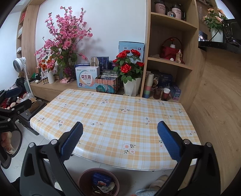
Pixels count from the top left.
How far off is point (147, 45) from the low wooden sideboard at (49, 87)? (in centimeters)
128.8

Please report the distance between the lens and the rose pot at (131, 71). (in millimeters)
725

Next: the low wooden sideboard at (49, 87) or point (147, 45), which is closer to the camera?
point (147, 45)

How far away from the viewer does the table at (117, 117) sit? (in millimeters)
581

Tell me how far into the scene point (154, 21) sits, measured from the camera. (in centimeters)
58.7

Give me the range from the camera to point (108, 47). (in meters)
0.997

